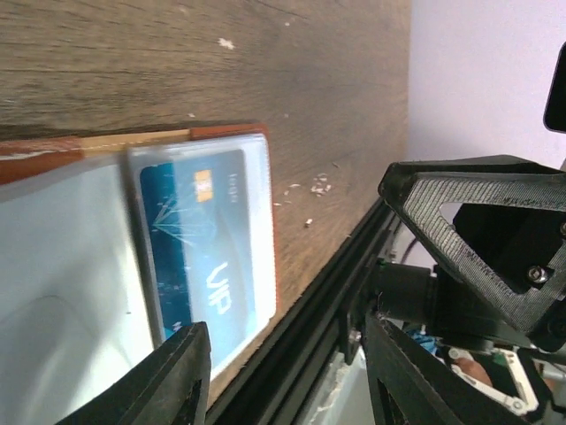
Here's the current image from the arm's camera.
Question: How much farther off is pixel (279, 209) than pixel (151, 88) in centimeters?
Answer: Approx. 8.8 centimeters.

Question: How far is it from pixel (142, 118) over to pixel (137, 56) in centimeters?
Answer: Approx. 1.9 centimeters.

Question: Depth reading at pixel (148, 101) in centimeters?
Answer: Approx. 11.5 centimeters.

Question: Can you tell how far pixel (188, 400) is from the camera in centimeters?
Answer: Approx. 8.0 centimeters.

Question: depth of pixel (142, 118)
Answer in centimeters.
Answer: Approx. 11.4 centimeters.

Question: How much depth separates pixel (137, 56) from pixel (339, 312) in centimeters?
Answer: Approx. 20.5 centimeters.

